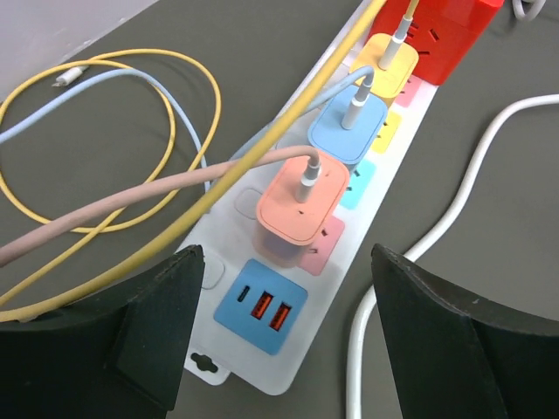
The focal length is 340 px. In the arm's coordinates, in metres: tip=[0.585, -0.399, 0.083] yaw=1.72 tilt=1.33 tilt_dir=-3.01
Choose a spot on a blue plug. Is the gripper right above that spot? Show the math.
Blue plug: pixel (352, 131)
Where the gripper would land: (286, 253)
Gap right in the image ≈ 0.027 m
Gap up in the image ≈ 0.051 m
Image right, in the arm's axes = (cos(yaw), sin(yaw)) = (cos(1.72), sin(1.72)) = (-0.149, 0.989)
Image up, in the arm's axes = (-sin(yaw), cos(yaw)) = (-0.989, -0.149)
Move = gap right * image right + gap up * image up = 0.027 * (-0.149, 0.989) + 0.051 * (-0.989, -0.149) = (-0.054, 0.019) m
Goal = tip + move = (0.585, -0.399) + (-0.054, 0.019) = (0.531, -0.380) m
Length of the move = sqrt((-0.054)^2 + 0.019^2) = 0.057 m
Lined up (within 0.02 m)? 0.057 >= 0.02, so no
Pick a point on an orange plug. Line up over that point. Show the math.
Orange plug: pixel (301, 205)
Where the gripper would land: (286, 253)
Gap right in the image ≈ 0.004 m
Gap up in the image ≈ 0.014 m
Image right, in the arm's axes = (cos(yaw), sin(yaw)) = (cos(1.72), sin(1.72)) = (-0.149, 0.989)
Image up, in the arm's axes = (-sin(yaw), cos(yaw)) = (-0.989, -0.149)
Move = gap right * image right + gap up * image up = 0.004 * (-0.149, 0.989) + 0.014 * (-0.989, -0.149) = (-0.014, 0.002) m
Goal = tip + move = (0.585, -0.399) + (-0.014, 0.002) = (0.571, -0.397) m
Length of the move = sqrt((-0.014)^2 + 0.002^2) = 0.014 m
Lined up already (within 0.02 m)? 0.014 < 0.02, so yes
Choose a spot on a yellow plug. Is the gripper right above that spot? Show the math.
Yellow plug: pixel (390, 63)
Where the gripper would land: (286, 253)
Gap right in the image ≈ 0.048 m
Gap up in the image ≈ 0.089 m
Image right, in the arm's axes = (cos(yaw), sin(yaw)) = (cos(1.72), sin(1.72)) = (-0.149, 0.989)
Image up, in the arm's axes = (-sin(yaw), cos(yaw)) = (-0.989, -0.149)
Move = gap right * image right + gap up * image up = 0.048 * (-0.149, 0.989) + 0.089 * (-0.989, -0.149) = (-0.095, 0.034) m
Goal = tip + move = (0.585, -0.399) + (-0.095, 0.034) = (0.490, -0.365) m
Length of the move = sqrt((-0.095)^2 + 0.034^2) = 0.101 m
Lined up (within 0.02 m)? 0.101 >= 0.02, so no
